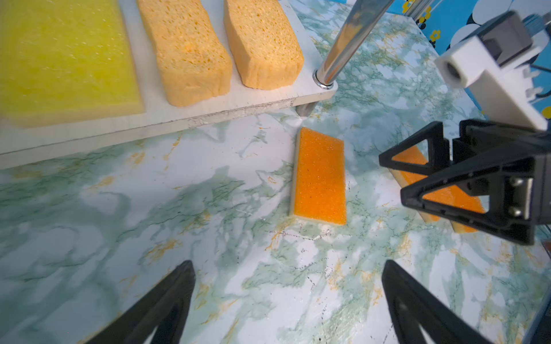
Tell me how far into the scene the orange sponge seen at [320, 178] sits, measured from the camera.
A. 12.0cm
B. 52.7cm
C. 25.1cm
C
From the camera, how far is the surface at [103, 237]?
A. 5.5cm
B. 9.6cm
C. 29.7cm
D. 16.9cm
D
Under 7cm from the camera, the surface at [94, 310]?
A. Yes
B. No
B
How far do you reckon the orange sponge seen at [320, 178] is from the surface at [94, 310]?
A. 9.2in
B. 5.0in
A
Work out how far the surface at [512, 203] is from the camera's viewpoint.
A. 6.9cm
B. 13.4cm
B
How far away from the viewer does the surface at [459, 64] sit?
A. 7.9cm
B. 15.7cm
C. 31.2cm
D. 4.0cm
B
